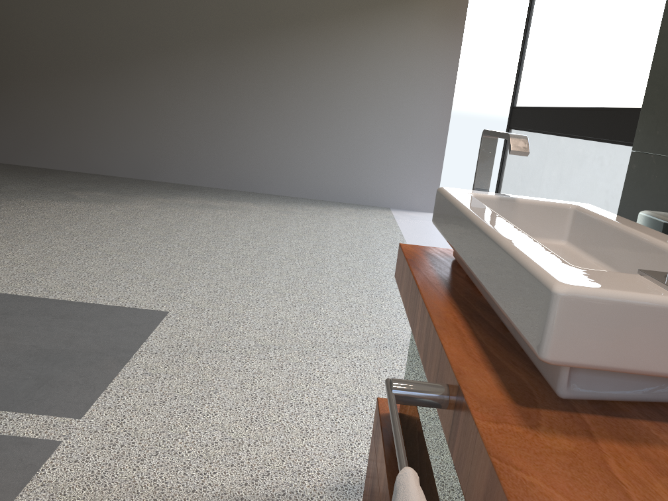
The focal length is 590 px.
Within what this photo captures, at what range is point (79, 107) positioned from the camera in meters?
6.05

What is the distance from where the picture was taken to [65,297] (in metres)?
2.73

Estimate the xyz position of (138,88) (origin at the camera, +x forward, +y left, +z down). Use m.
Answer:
(6.00, 2.00, -1.66)

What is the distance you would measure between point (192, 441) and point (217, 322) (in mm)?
944

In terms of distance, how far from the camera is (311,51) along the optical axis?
5.89m

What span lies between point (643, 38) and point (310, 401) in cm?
271

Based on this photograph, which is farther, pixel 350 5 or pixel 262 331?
pixel 350 5

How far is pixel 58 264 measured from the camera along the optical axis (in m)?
3.18

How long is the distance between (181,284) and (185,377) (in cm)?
105

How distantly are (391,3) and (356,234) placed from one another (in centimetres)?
254

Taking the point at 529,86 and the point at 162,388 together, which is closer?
the point at 162,388

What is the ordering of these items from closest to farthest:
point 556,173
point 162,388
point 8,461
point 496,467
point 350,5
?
1. point 496,467
2. point 8,461
3. point 162,388
4. point 556,173
5. point 350,5

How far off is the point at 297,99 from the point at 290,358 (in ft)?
13.7

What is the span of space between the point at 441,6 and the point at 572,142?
108 inches

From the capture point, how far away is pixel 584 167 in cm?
358

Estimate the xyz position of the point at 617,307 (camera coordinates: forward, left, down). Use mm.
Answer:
(593, -286, 58)

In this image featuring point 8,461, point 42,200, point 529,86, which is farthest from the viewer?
point 42,200

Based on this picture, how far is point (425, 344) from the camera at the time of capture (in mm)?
919

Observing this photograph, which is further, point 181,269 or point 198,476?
point 181,269

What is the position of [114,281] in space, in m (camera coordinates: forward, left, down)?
(3.01, 1.12, 0.16)

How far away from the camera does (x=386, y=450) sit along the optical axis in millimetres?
1256

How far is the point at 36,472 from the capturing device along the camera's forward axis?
5.00 ft

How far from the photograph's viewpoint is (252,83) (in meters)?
5.98
